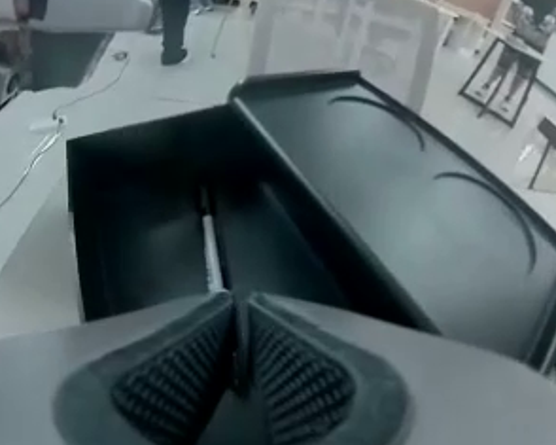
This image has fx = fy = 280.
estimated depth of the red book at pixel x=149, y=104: Not found.
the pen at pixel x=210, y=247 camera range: 197 mm.
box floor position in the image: x=135, y=228
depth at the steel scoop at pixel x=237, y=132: Steel scoop not visible.
